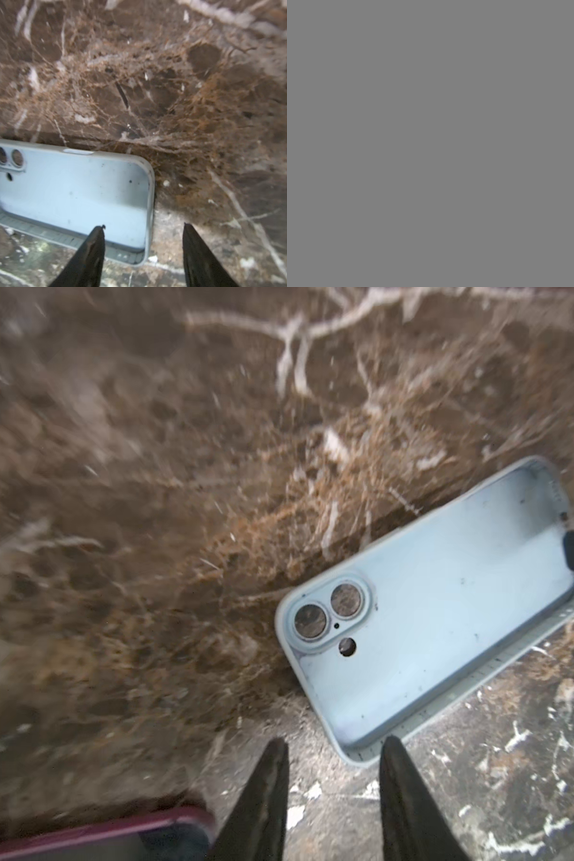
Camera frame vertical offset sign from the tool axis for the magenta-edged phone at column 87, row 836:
down
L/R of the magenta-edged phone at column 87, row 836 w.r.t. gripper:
left
